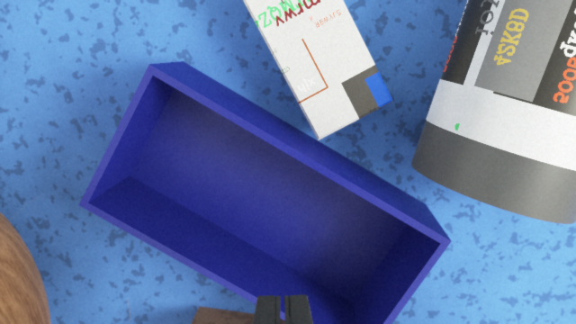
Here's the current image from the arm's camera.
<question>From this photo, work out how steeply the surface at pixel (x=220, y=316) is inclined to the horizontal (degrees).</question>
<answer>90</answer>
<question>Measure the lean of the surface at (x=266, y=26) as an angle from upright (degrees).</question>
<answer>89</answer>
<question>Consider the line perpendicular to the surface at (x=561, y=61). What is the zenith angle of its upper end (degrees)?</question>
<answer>10</answer>
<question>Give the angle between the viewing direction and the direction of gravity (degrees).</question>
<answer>13</answer>
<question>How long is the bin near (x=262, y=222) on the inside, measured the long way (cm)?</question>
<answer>9.9</answer>
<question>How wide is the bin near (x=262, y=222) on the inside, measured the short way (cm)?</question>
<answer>4.5</answer>
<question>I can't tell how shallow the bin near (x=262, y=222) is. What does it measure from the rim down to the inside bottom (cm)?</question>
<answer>3.4</answer>
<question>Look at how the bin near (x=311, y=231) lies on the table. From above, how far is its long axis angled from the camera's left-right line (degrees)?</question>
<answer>30</answer>
